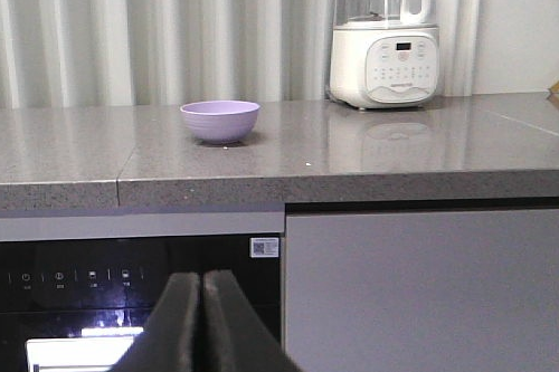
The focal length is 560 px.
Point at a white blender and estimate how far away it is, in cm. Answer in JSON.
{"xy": [386, 32], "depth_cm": 110.8}
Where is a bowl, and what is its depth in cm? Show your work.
Position in the image: (217, 122)
Opposite edges: (185, 122), (255, 122)
Size in pixels = 255 - 185 = 70 px
Actual size ≈ 11.5 cm
Distance = focal length × actual size / size in pixels = 560 × 11.5 / 70 = 92.0 cm
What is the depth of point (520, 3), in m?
1.28
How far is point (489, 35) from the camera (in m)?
1.30
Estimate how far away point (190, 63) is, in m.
1.36
